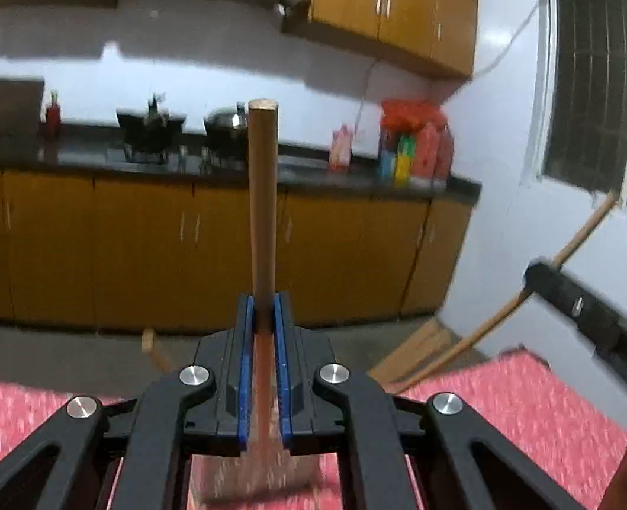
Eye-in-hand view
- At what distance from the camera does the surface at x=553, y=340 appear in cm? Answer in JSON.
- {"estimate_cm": 150}
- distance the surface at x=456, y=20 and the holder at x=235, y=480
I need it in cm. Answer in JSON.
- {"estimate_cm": 232}
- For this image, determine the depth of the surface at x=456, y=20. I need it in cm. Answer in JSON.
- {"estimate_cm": 172}
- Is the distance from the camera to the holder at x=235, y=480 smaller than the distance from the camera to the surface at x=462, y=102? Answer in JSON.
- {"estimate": true}
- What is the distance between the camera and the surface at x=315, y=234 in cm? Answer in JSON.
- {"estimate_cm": 160}
